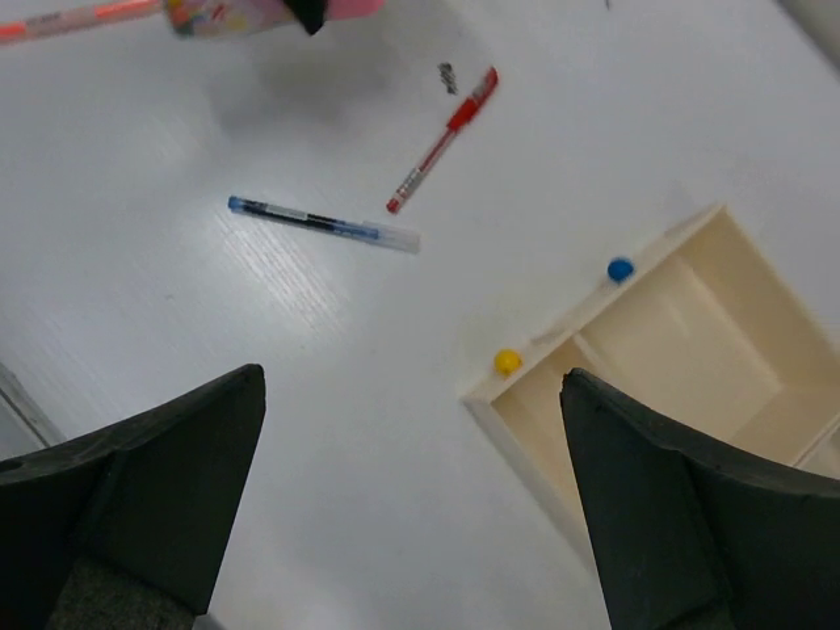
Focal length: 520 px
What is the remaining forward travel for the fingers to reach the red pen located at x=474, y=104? Approximately 0.312 metres
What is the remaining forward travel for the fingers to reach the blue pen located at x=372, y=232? Approximately 0.211 metres
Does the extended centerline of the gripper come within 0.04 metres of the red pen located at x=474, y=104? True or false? False
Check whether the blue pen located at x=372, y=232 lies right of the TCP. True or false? False
